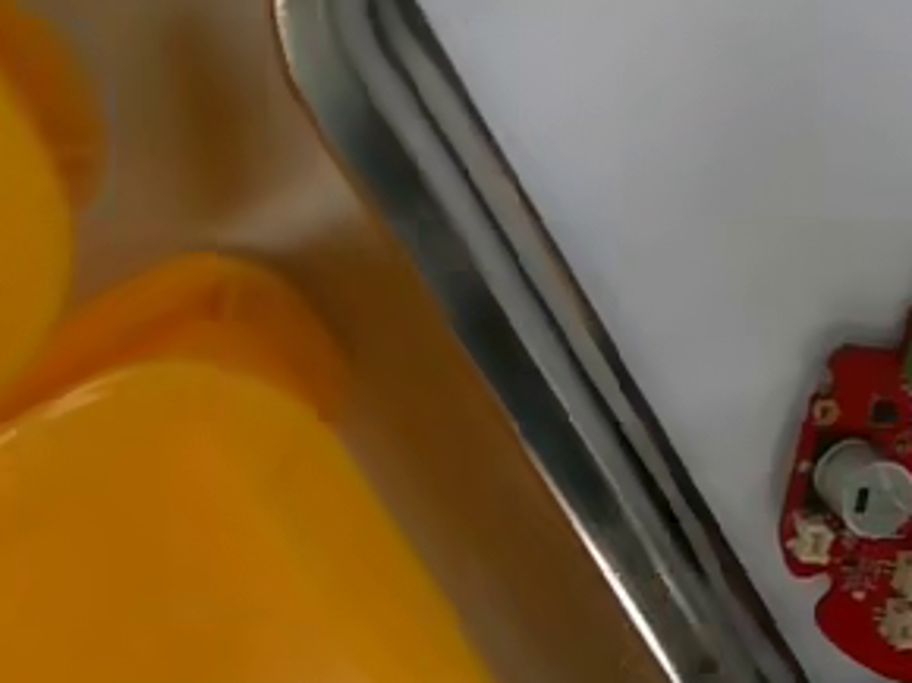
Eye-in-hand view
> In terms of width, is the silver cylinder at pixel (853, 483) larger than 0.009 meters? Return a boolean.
true
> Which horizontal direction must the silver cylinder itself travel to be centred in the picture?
left
